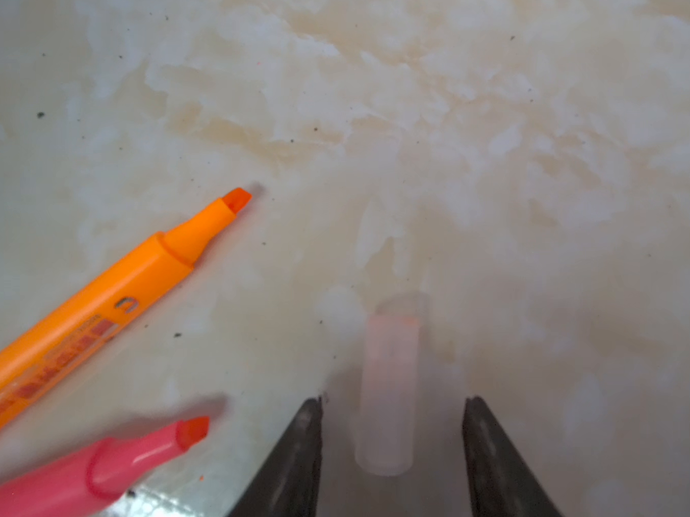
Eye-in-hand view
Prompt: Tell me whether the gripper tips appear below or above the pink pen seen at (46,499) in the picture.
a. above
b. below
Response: a

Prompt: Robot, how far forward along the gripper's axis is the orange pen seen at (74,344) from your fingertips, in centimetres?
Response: 0.8 cm

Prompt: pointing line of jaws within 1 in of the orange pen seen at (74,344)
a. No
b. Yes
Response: a

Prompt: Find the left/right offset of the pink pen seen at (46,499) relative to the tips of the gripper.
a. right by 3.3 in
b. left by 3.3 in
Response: b

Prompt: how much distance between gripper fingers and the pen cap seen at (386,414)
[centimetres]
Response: 0.6 cm

